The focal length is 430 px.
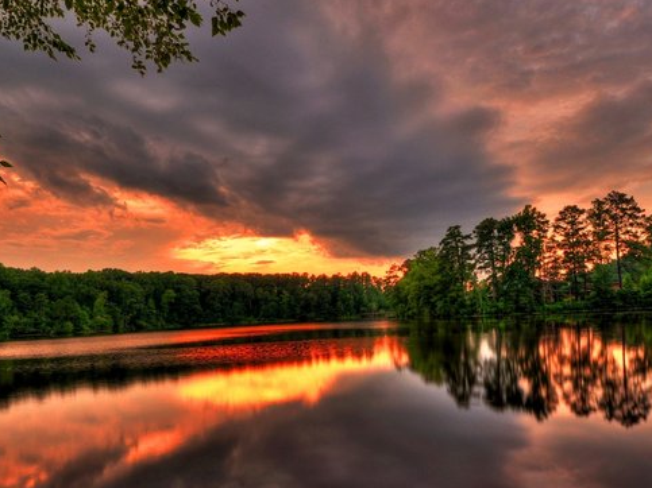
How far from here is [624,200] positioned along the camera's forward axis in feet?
204

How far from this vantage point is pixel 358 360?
26.6 m

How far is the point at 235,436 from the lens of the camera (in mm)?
12362

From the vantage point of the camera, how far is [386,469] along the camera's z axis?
9053 millimetres

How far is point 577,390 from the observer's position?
574 inches

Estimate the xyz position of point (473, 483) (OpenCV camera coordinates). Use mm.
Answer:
(2853, 4630, 8034)

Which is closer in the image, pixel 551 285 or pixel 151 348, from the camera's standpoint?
pixel 151 348

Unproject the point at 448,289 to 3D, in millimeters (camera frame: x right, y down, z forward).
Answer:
(19272, 7140, 65582)

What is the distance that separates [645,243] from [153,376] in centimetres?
8437

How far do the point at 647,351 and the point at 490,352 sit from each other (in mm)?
7770

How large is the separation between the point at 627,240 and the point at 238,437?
69737mm

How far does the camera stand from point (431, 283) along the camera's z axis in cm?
6658

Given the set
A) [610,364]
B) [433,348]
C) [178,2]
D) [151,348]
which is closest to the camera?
[178,2]

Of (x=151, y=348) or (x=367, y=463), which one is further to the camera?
(x=151, y=348)

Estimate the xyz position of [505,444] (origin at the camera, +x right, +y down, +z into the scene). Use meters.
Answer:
(4.37, 4.87, 10.07)

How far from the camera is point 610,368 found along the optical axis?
57.7ft

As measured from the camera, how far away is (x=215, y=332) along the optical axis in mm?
71396

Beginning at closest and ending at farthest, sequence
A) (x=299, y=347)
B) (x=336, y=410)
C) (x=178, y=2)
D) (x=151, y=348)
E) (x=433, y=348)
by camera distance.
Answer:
(x=178, y=2) < (x=336, y=410) < (x=433, y=348) < (x=299, y=347) < (x=151, y=348)

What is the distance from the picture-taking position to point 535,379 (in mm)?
16851

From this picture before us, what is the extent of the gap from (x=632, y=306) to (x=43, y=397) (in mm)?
63378

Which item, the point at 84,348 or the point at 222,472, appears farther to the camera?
the point at 84,348

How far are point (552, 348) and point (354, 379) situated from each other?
12853mm

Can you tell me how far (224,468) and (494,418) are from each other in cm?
767
